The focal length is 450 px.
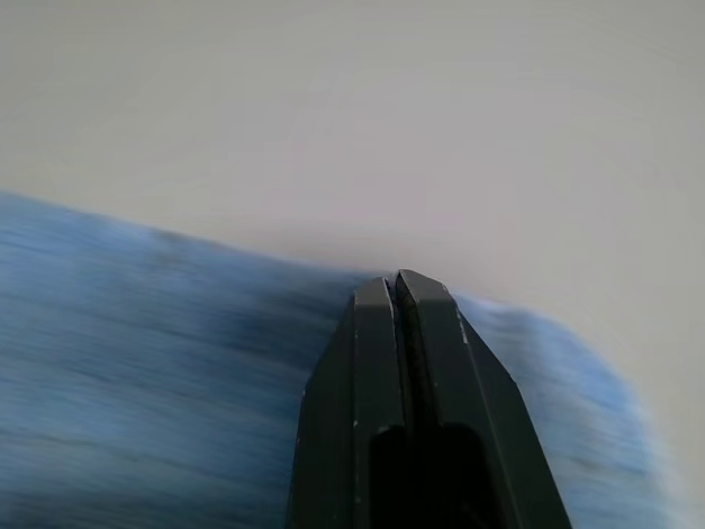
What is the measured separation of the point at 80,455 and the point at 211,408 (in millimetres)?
25

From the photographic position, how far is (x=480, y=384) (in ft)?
0.20

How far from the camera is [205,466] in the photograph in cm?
8.1

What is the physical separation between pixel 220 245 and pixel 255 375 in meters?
0.03

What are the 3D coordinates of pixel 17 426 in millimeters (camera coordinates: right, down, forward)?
(-64, 31, 84)

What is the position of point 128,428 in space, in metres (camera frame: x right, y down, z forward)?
(-0.043, 0.032, 0.085)

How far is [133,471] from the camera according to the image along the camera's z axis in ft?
0.27

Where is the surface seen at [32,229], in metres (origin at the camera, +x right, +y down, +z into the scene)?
(-0.076, -0.008, 0.104)

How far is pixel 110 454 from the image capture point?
82 millimetres

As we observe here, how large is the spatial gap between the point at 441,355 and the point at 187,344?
57mm

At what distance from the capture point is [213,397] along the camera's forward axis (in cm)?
8.8

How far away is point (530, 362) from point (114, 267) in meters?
0.10

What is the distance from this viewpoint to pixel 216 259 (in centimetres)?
10.2

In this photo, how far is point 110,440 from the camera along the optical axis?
8.4cm

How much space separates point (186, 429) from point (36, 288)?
5.0 centimetres

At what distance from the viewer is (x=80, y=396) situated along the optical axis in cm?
8.7

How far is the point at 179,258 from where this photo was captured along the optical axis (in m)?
0.10

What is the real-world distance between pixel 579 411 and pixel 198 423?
3.03 inches
